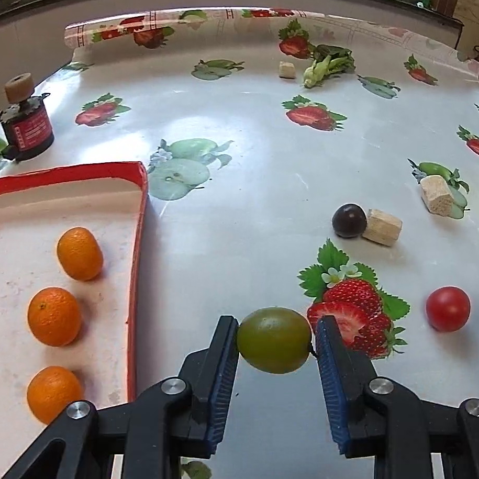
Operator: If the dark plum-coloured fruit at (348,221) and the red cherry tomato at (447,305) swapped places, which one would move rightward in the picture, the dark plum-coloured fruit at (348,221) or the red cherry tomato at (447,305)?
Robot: the dark plum-coloured fruit
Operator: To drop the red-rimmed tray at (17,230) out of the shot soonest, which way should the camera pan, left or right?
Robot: right
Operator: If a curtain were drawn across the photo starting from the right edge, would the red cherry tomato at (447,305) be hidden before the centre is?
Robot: yes
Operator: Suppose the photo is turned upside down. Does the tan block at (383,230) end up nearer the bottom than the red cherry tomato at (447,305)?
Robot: yes
